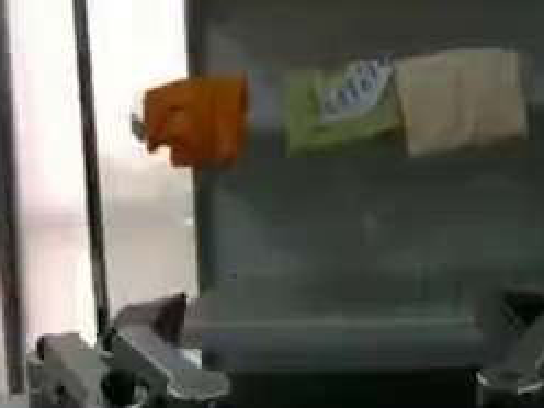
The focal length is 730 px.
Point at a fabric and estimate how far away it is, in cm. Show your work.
Pixel: (461, 86)
Edges: (403, 108), (522, 90)
Span in pixels = √((522 - 403)² + (108 - 90)²) = 120 px
True span ≈ 18.7 cm
Depth = focal length · true span / span in pixels = 730 · 18.7 / 120 = 113.8 cm
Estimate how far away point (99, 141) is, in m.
1.19
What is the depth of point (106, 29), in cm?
125.3
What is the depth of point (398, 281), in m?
1.45
